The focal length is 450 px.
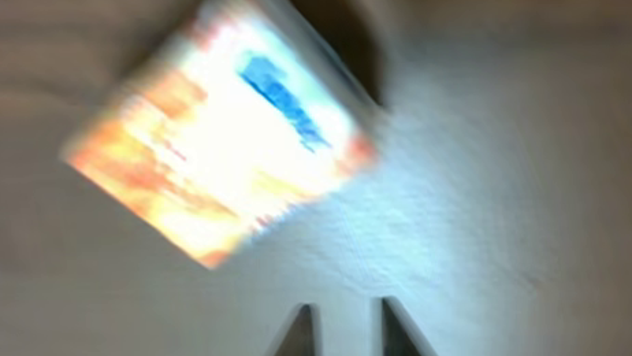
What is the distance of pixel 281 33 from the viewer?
103 mm

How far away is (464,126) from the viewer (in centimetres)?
13.2

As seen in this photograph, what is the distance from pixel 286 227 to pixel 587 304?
0.381 ft

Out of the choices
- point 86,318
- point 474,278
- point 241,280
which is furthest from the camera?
point 86,318

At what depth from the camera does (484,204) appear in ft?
0.478

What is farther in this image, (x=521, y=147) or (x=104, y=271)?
(x=104, y=271)

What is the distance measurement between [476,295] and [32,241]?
186 mm

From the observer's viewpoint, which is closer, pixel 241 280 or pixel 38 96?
pixel 38 96

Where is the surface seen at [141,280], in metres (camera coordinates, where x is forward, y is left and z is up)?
(0.196, 0.075, -0.044)

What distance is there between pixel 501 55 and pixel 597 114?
0.034 meters

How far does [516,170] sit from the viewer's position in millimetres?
137

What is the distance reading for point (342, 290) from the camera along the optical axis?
0.589ft

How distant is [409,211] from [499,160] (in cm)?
3.4

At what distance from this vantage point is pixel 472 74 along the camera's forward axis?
0.124m

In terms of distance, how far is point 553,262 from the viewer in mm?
153

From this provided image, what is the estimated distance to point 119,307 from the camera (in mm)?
210

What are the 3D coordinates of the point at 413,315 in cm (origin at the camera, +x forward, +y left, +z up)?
(18.0, -4.0, -5.6)

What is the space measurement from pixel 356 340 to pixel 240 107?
0.418 ft

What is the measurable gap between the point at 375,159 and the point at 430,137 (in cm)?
1.9

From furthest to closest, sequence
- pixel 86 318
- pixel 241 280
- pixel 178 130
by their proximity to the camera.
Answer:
1. pixel 86 318
2. pixel 241 280
3. pixel 178 130

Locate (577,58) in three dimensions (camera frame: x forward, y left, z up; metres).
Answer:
(0.116, -0.071, 0.032)

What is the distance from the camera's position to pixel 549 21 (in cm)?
11.2

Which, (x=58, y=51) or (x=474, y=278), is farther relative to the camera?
(x=474, y=278)
